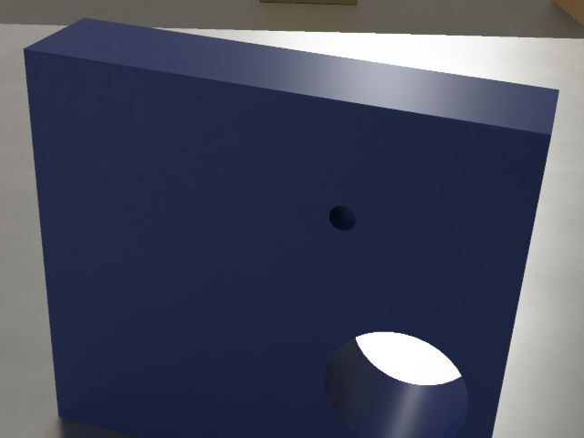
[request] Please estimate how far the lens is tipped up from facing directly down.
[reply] About 62 deg.
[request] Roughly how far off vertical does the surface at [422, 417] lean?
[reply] About 69 deg.
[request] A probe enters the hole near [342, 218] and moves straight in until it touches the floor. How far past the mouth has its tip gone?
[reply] About 0.005 metres.
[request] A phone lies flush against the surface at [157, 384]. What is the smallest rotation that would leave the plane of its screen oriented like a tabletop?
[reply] About 90 deg.
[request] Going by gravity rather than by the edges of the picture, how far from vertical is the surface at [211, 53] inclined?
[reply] About 90 deg.
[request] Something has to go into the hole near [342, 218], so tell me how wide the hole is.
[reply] About 0.007 metres.
